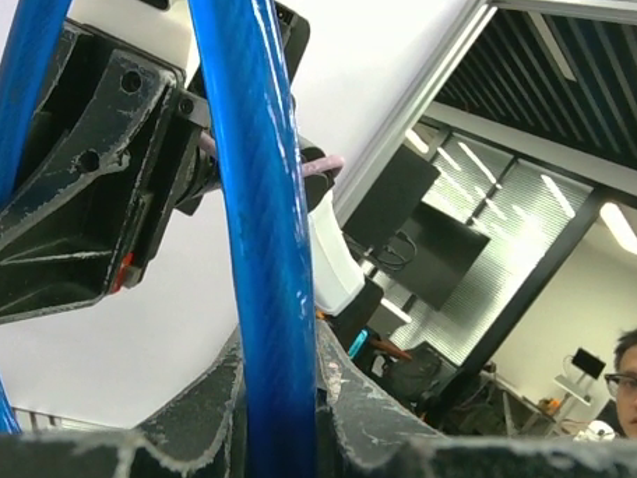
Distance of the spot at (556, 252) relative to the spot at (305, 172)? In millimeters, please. approx 4033 mm
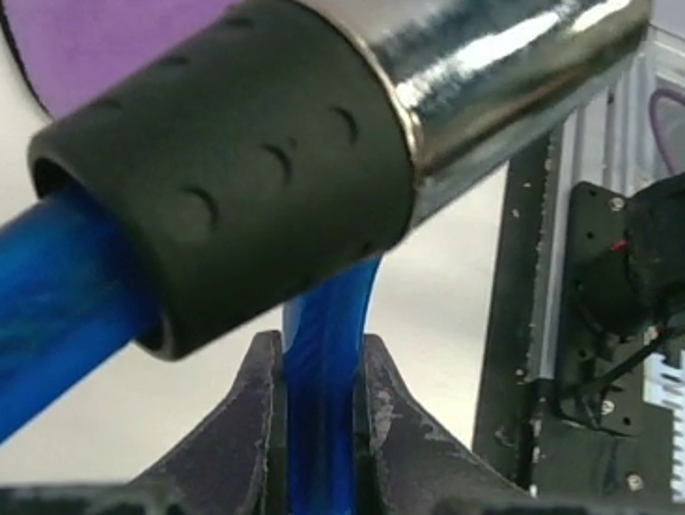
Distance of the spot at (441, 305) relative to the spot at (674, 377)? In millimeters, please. approx 199 mm
